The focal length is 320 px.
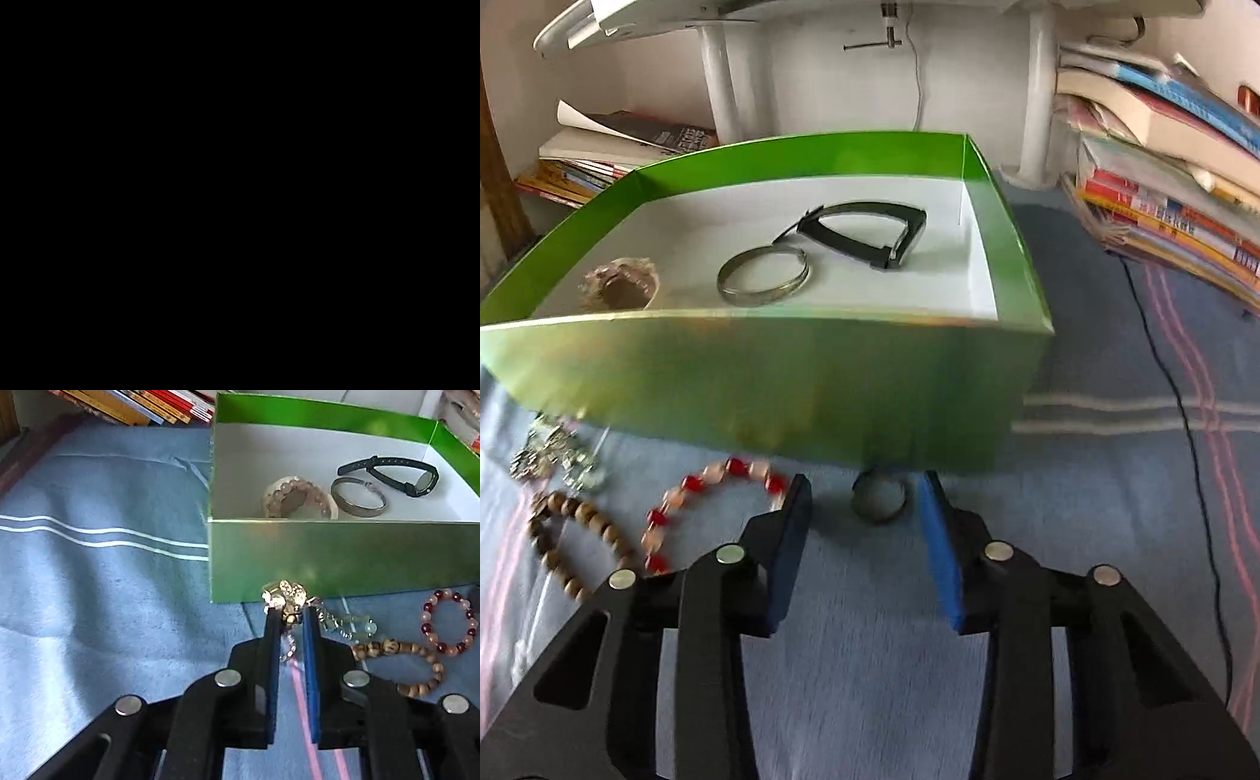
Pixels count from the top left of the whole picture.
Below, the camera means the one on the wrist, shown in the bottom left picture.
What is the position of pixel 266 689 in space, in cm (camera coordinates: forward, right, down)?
(7.5, 0.6, 2.5)

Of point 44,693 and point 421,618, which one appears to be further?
point 421,618

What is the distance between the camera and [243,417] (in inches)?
11.90

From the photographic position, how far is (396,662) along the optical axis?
190mm

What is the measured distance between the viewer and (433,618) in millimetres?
213

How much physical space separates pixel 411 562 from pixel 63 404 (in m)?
0.488

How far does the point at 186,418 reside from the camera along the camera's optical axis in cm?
36.3

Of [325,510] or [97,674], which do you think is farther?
[325,510]

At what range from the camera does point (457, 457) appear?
0.929 ft

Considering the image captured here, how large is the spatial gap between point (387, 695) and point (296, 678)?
126mm

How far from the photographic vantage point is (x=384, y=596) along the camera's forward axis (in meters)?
0.225

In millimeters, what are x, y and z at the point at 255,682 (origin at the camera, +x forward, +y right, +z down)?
(78, 3, 24)

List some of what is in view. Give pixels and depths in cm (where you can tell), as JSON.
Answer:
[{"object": "black watch", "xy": [398, 471], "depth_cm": 32.2}, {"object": "green box", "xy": [362, 562], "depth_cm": 19.2}, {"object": "red-and-pink bead bracelet", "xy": [449, 621]}, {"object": "pale bead bracelet", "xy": [296, 499]}, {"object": "metal bangle", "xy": [357, 497]}, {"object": "gold ornament", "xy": [285, 597], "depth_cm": 13.7}]

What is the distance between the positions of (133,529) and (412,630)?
0.754 ft

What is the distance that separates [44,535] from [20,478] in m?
0.122

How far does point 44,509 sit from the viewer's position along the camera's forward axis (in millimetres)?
261

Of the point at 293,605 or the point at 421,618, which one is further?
the point at 421,618

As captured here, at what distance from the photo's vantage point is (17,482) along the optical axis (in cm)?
28.6
